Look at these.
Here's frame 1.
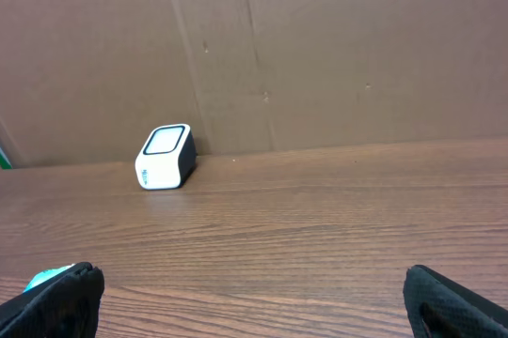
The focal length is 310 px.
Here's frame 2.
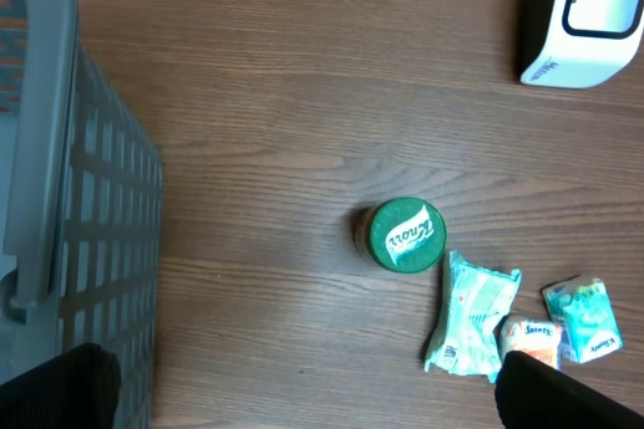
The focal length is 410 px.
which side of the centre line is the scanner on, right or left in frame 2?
right
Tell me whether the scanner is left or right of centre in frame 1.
left
